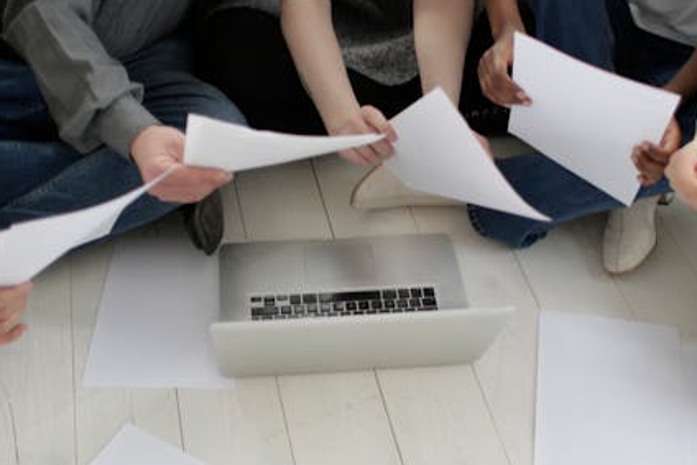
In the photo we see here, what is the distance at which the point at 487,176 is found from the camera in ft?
3.87

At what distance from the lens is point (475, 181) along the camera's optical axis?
1.22 metres

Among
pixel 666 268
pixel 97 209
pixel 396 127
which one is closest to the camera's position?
pixel 97 209

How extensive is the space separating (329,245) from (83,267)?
369 millimetres

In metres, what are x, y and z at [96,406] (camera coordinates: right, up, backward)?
(-0.33, -0.23, -1.27)

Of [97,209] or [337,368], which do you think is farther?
[337,368]

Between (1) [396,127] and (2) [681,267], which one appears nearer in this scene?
(1) [396,127]

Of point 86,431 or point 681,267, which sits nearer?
point 86,431

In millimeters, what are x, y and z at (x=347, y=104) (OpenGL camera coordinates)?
(-1, 177, -1338)

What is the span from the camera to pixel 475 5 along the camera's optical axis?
1.60 metres

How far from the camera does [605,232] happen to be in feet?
5.08

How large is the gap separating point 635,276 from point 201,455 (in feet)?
2.42

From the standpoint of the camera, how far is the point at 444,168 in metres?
1.24

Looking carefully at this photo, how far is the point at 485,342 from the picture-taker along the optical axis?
1.30m

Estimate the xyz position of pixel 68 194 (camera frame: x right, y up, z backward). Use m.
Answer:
(-0.39, 0.05, -1.37)

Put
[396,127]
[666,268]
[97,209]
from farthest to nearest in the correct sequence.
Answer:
[666,268]
[396,127]
[97,209]

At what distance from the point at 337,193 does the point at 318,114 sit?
0.44ft

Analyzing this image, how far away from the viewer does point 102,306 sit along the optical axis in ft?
4.56

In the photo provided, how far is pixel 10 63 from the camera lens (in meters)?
1.42

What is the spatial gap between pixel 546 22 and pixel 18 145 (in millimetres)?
807

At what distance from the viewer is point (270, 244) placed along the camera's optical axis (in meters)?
1.47

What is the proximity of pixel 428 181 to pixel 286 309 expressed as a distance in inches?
10.6

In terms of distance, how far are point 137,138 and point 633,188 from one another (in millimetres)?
635
